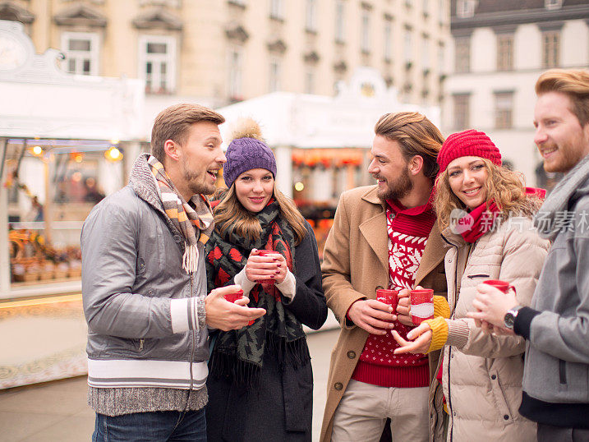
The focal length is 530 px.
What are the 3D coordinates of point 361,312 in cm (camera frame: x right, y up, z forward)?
(28, -39, 223)

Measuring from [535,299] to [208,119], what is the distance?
1319 mm

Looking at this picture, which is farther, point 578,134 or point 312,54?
point 312,54

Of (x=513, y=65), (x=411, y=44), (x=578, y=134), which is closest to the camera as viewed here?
(x=578, y=134)

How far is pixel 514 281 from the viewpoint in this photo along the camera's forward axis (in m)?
1.81

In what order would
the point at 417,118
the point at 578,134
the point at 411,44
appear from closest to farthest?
the point at 578,134, the point at 417,118, the point at 411,44

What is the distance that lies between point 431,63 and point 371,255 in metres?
27.6

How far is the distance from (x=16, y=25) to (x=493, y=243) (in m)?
4.82

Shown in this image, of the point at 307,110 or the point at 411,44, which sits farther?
the point at 411,44

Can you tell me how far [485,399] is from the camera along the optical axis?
1.89 metres

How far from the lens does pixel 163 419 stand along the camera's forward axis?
194 cm

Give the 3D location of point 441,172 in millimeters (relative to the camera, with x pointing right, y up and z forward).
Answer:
(586, 192, 2110)

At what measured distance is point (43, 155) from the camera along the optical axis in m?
6.46

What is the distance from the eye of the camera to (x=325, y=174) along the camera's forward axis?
64.9 feet

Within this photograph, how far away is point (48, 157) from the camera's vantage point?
21.8 ft

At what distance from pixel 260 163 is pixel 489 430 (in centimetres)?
141

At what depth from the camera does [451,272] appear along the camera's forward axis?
2086mm

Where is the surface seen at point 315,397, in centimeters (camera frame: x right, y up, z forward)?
(18, -155, 467)

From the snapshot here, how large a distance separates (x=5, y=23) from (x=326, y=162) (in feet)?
20.5

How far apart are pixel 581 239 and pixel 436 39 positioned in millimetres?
29093

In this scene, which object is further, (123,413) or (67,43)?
(67,43)

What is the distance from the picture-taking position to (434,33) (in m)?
27.8

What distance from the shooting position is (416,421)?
89.3 inches
